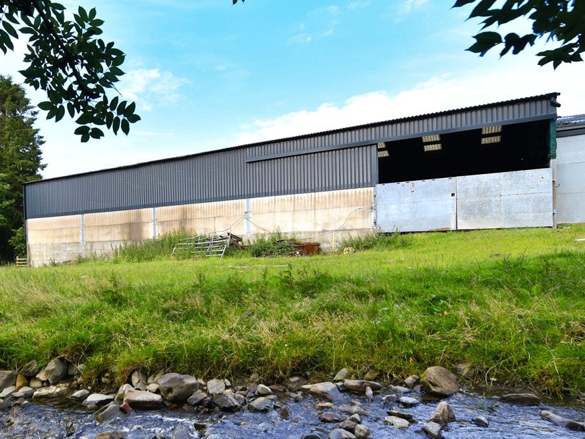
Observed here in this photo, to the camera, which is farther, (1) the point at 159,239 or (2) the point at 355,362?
(1) the point at 159,239

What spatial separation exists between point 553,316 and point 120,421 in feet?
15.7

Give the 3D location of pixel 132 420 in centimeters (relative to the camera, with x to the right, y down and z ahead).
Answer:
(-155, 197, 403)

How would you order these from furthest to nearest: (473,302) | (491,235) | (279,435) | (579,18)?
(491,235) > (473,302) > (279,435) > (579,18)

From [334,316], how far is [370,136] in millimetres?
16854

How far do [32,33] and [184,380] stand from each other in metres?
3.61

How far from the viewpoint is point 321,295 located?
670 cm

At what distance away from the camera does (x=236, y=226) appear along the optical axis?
76.3 feet

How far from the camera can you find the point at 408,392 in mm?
4696

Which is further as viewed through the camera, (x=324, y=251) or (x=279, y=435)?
(x=324, y=251)

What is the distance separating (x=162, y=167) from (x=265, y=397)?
72.1ft

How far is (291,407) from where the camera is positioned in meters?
4.37

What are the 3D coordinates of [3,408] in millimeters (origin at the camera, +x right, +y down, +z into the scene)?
(-3238, 2125, 4371)

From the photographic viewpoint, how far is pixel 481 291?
21.6ft

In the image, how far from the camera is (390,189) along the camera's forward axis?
21.2m

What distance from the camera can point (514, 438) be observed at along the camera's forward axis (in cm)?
369

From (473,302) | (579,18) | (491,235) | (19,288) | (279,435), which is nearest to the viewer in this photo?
(579,18)

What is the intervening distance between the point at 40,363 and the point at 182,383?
2.19 m

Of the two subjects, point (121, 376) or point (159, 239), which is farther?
point (159, 239)

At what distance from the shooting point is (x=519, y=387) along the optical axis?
15.9 ft

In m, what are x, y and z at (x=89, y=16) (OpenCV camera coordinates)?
(-1.24, -1.23, 2.67)

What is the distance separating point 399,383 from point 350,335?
0.80 meters

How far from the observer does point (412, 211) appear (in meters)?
20.8
